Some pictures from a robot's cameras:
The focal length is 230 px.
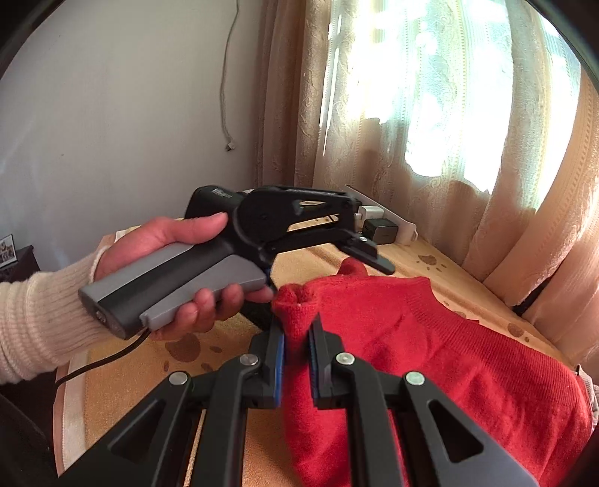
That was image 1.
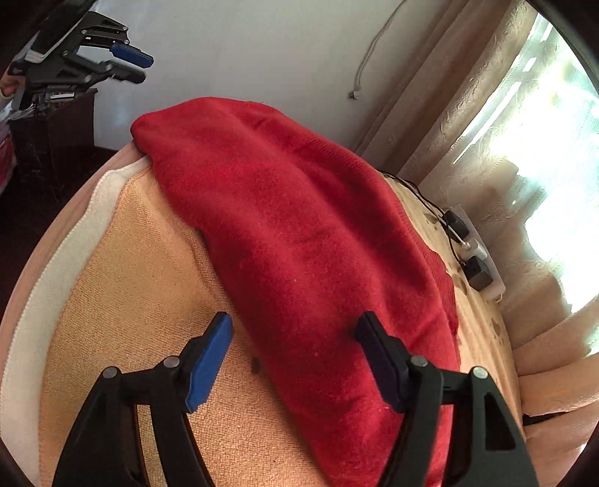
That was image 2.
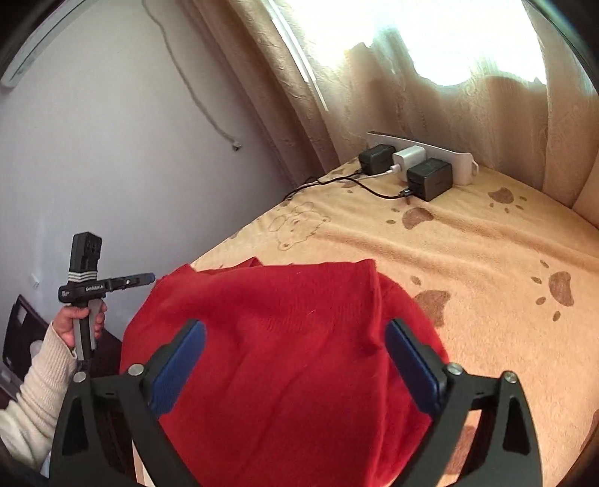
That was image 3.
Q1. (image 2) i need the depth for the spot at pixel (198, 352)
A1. Roughly 7.6 centimetres from the viewpoint.

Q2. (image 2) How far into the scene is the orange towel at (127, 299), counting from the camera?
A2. Approximately 10.4 centimetres.

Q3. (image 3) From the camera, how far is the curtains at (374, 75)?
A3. I'd say 36.1 centimetres.

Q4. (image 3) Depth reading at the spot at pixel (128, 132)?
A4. Roughly 69.3 centimetres.

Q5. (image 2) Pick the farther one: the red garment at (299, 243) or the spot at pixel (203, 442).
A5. It's the red garment at (299, 243).

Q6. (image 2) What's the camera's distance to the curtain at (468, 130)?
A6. I'd say 42.1 centimetres.

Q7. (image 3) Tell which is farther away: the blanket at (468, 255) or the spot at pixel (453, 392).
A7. I think the blanket at (468, 255).

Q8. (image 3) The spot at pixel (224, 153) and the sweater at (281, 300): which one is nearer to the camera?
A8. Closer: the sweater at (281, 300)

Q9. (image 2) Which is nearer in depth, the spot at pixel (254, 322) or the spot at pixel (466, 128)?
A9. The spot at pixel (254, 322), it seems.

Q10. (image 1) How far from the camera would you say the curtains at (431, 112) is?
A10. Somewhere near 32.6 centimetres.

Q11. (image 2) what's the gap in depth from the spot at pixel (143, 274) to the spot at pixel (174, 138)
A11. Depth difference is 5.3 centimetres.

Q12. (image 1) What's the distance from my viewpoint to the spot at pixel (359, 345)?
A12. Roughly 20.3 centimetres.

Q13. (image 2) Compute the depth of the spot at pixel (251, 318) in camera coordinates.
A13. It's about 12.1 centimetres away.

